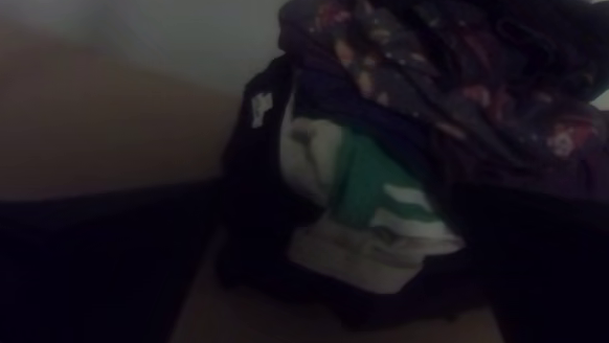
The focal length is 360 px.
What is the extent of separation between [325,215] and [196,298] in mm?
112

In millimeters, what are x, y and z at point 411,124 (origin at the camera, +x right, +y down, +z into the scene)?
(66, -28, 214)

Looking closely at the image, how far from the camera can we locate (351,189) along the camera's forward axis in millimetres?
212

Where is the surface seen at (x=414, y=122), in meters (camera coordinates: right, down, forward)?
(0.068, -0.029, 0.213)

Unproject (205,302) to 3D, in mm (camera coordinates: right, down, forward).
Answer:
(-71, 95, 238)

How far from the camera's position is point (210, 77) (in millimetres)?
672

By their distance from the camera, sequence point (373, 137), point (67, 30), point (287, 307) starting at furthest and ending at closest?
point (67, 30) > point (287, 307) > point (373, 137)

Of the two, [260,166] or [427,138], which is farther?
[260,166]

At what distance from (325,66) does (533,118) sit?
0.134 metres

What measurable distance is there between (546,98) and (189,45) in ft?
2.057

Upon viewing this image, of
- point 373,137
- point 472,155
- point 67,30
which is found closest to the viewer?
point 472,155

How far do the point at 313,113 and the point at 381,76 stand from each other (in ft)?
0.170

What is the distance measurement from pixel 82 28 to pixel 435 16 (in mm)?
741

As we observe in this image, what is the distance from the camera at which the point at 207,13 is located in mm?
608

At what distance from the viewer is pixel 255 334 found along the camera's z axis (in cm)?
22.8

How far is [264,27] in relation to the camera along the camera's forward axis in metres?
0.619

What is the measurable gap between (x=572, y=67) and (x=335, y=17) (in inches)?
6.46

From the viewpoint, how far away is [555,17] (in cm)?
17.4

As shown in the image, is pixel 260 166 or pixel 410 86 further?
pixel 260 166

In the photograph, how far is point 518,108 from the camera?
0.581 feet

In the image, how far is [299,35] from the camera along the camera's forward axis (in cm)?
23.4

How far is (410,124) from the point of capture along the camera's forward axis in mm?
214

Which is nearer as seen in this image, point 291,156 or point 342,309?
point 342,309
